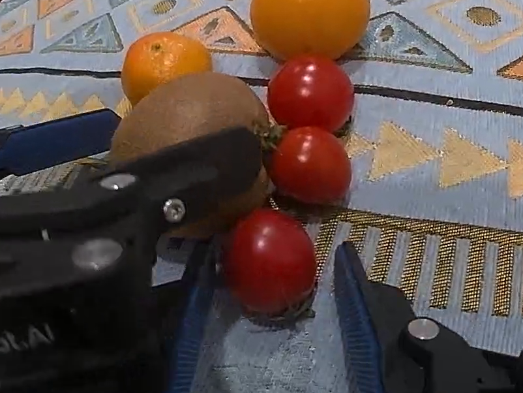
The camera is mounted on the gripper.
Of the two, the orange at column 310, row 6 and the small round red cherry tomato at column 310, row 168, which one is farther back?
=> the orange
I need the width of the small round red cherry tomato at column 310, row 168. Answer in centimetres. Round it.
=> ~3 centimetres
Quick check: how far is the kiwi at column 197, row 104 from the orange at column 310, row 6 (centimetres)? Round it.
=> ~7 centimetres
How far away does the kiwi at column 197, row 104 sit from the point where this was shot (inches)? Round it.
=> ~5 inches
